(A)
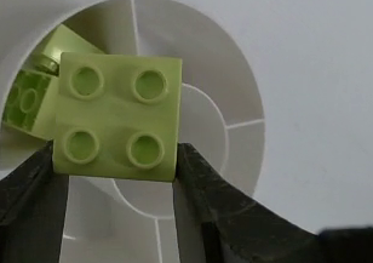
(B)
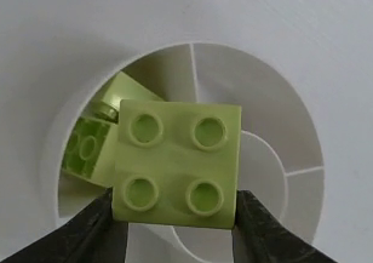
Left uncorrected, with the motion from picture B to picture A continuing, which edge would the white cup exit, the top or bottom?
top
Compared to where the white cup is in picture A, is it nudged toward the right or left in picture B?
right
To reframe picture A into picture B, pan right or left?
left
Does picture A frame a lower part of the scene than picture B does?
yes
